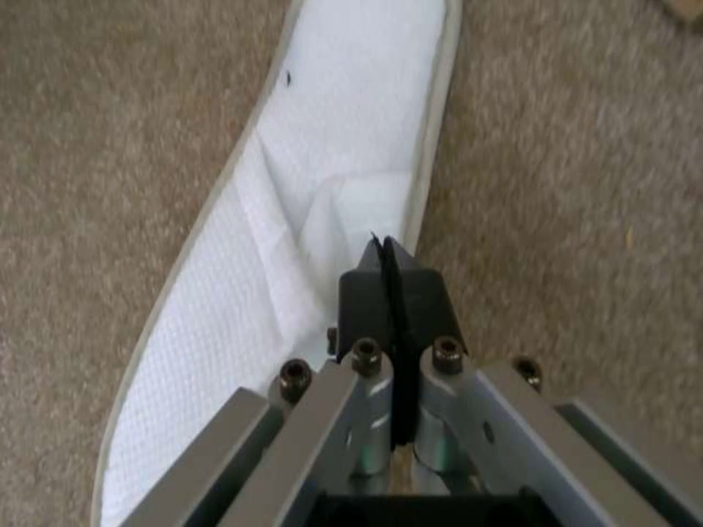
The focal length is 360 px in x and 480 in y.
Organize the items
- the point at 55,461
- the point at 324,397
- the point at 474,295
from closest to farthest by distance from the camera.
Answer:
1. the point at 324,397
2. the point at 474,295
3. the point at 55,461

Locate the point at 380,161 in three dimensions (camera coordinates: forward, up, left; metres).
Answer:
(0.156, 0.034, -0.013)

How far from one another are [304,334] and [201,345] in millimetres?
54

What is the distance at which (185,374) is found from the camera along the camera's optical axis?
0.162 meters

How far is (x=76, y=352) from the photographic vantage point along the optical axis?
183 mm

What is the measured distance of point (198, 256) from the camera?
0.560 ft

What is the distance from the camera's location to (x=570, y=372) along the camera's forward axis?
0.422 feet

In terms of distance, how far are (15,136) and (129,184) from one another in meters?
0.088

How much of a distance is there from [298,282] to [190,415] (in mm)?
69

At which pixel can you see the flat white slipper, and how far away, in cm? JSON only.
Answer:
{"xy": [294, 242], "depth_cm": 15.5}

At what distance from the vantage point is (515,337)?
135 mm

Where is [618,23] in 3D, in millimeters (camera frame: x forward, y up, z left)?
(147, 76, -113)

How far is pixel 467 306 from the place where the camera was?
0.141m

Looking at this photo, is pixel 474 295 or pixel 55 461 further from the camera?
pixel 55 461

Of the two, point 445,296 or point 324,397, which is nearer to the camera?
point 324,397

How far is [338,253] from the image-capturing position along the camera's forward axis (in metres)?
0.149

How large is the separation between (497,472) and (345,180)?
0.351ft

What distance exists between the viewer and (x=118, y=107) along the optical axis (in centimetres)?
20.0
